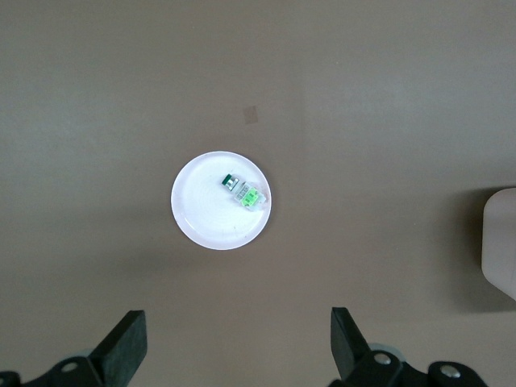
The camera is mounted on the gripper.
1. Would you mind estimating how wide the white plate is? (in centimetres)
18.5 cm
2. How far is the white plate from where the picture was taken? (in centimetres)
58.9 cm
